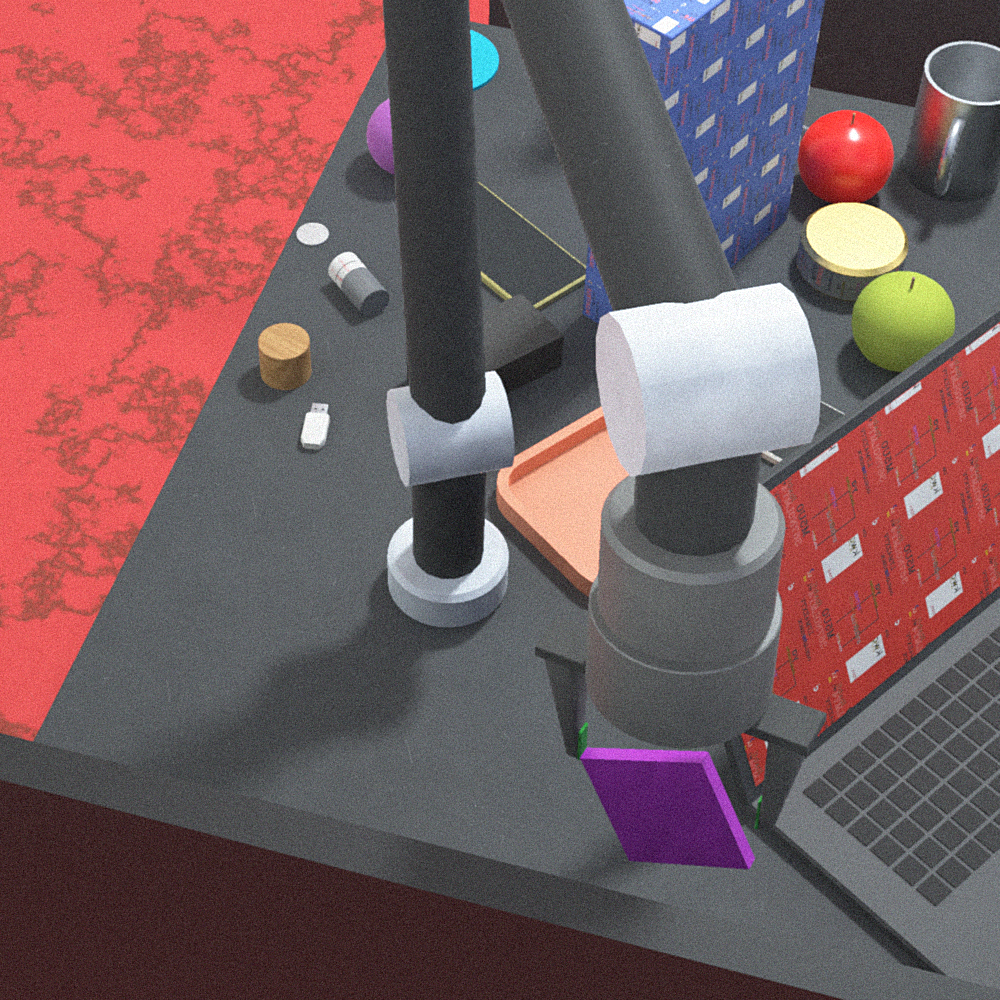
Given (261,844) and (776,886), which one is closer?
(261,844)

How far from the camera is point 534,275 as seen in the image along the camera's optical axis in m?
1.674

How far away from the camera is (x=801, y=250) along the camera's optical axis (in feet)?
5.504

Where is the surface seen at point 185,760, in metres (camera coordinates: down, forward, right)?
(0.169, 1.381, -0.205)

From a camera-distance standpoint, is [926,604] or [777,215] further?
[777,215]

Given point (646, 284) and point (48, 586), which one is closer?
point (646, 284)

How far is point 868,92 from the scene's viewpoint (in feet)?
7.379

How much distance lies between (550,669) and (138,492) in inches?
64.68

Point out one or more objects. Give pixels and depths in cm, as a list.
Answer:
- USB stick (315,427): 156.1 cm
- cylinder (284,356): 157.3 cm

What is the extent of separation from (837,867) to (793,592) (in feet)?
0.571

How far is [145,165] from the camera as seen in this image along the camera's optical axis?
9.522 ft

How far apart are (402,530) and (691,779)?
1.784 feet

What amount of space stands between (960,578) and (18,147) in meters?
1.852

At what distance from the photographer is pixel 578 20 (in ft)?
2.864

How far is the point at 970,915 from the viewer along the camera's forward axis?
4.297ft

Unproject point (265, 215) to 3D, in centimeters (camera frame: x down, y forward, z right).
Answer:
(-38.1, 284.4, -31.4)

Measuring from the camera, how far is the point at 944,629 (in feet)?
4.726

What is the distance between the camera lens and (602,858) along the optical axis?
1342mm
